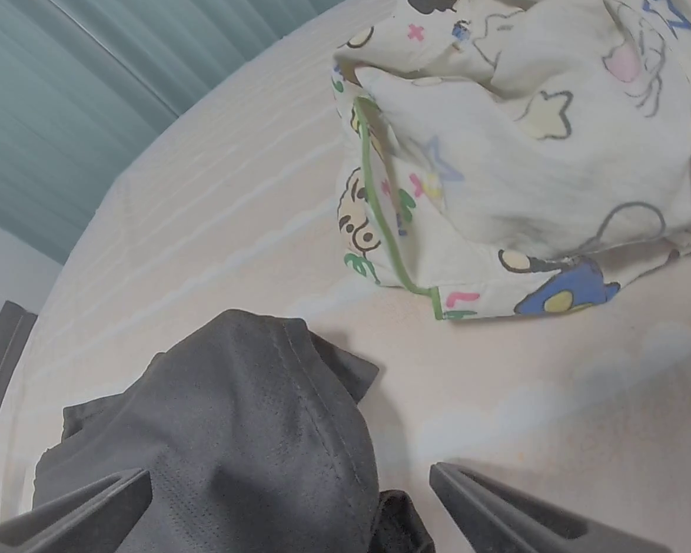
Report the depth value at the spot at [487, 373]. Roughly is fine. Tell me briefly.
That's 109 millimetres.
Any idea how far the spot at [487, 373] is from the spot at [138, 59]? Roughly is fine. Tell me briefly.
About 1660 millimetres.
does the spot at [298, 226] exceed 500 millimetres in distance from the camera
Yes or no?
No
